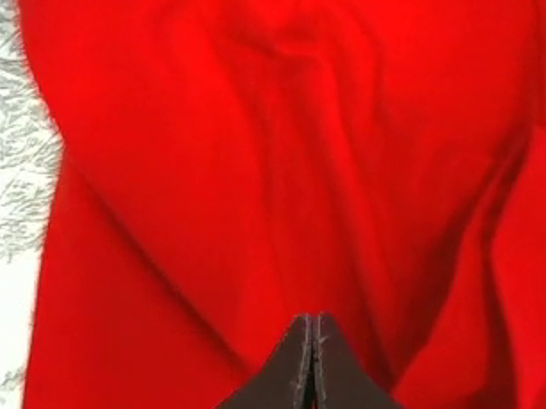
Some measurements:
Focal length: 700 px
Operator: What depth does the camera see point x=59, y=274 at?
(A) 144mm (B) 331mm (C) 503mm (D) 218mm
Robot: D
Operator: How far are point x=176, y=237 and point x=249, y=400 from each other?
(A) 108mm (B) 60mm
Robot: A
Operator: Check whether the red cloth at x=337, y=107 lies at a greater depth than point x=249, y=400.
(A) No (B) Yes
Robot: B
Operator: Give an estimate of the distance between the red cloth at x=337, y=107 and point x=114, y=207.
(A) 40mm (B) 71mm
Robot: B
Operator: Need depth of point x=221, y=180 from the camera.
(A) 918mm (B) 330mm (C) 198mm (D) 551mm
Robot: C
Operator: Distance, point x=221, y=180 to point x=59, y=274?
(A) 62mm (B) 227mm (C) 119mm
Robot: A
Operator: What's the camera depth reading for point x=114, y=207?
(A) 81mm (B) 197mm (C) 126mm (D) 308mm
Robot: B
